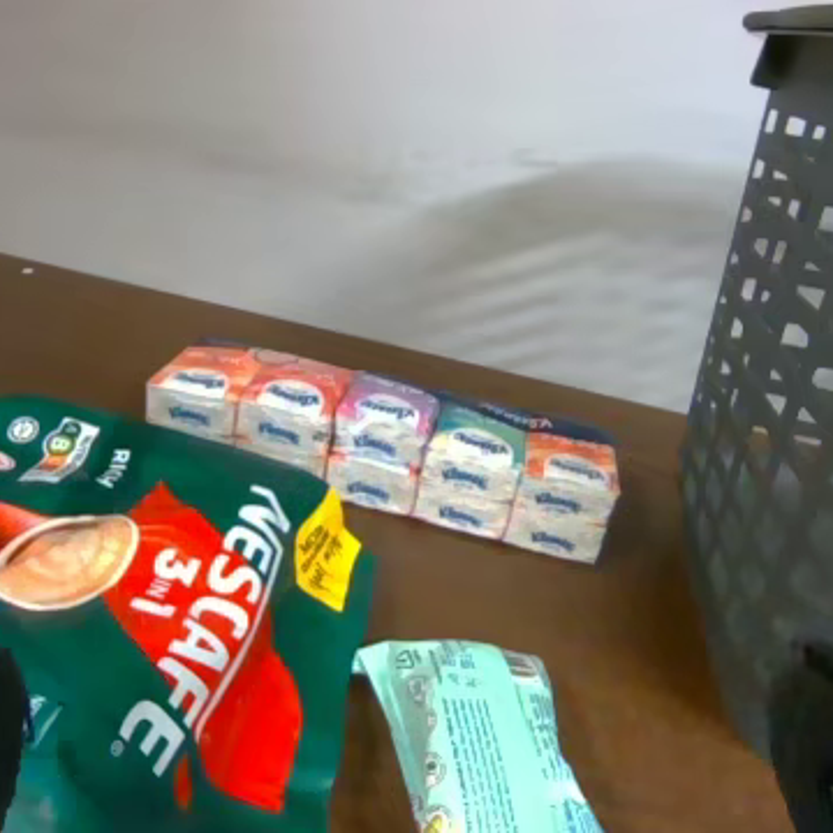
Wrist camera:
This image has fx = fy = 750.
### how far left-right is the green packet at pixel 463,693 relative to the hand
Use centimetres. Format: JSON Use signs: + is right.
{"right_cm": 2}

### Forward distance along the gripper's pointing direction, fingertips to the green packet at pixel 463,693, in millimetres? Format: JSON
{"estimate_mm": 135}

